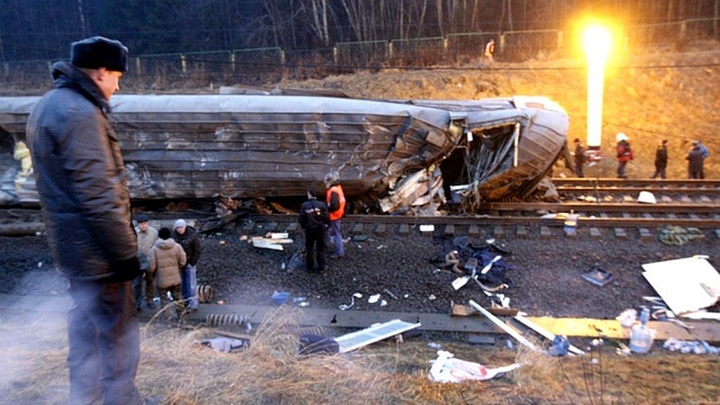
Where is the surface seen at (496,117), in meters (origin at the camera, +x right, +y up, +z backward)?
(2.40, 1.50, -10.08)

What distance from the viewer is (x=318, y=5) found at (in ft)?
98.1

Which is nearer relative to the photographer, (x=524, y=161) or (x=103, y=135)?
(x=103, y=135)

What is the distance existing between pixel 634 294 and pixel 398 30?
24.9 metres

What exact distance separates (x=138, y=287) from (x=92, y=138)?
4.99 metres

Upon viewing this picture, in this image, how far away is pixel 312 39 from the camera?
30172 mm

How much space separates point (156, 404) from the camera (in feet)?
10.8

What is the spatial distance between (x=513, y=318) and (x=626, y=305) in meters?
1.55

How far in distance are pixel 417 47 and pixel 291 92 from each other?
1476cm

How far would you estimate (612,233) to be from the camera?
937cm

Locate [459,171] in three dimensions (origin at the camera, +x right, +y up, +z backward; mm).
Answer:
(2052, 628, -11758)

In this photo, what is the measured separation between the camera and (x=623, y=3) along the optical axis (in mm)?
29844

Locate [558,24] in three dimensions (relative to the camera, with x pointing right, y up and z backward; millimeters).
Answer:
(10102, 9050, -29078)

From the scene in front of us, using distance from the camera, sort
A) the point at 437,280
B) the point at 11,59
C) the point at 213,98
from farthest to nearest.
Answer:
1. the point at 11,59
2. the point at 213,98
3. the point at 437,280

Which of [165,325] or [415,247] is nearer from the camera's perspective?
[165,325]

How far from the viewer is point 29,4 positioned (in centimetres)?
3362

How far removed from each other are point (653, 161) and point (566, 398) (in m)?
15.0

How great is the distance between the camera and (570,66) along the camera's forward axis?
21422 millimetres

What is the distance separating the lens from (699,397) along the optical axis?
14.1ft

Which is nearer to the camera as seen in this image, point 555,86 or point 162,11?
point 555,86

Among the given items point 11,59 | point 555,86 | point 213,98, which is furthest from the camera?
point 11,59

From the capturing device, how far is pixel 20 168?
10430 mm

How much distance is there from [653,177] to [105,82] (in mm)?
14611
